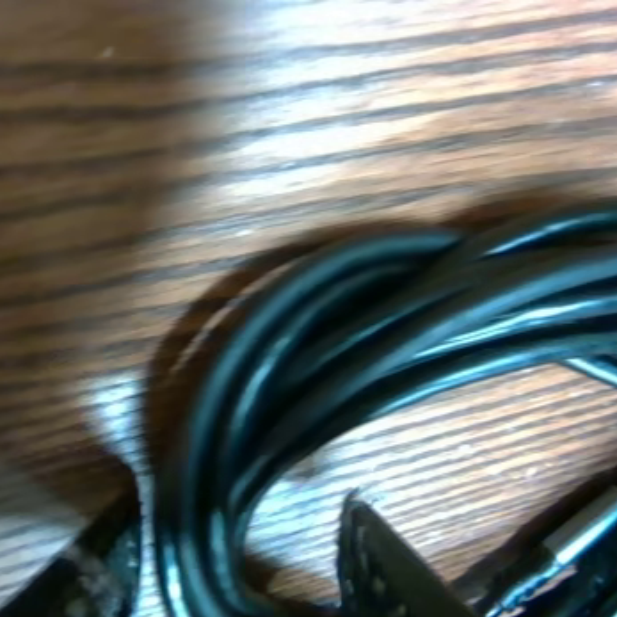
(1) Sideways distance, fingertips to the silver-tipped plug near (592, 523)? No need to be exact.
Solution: right by 8 centimetres
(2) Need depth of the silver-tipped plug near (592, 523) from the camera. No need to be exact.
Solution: 13 centimetres
